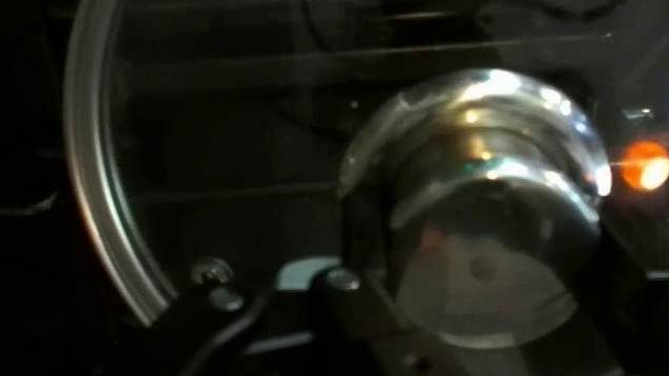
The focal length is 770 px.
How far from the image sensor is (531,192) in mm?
144

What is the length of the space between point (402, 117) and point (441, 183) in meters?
0.02

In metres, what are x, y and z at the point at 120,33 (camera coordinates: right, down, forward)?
(-0.049, -0.036, 0.176)

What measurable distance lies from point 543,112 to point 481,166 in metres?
0.02

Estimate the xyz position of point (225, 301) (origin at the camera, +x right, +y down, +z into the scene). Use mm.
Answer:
(-17, 17, 117)

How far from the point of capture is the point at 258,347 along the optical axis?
0.12m

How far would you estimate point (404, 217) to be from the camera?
0.15 m

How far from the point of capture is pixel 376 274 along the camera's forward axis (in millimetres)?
132

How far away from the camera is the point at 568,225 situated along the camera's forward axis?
14.8cm

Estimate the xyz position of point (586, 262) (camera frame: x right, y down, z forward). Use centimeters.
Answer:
(5.0, 1.5, 15.2)

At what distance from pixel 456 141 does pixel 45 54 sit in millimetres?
172

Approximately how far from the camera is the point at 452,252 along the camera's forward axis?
0.15 meters

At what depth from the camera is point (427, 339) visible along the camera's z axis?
0.10 metres

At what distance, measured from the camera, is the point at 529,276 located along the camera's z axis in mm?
153

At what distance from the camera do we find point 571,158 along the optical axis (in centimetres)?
15.7
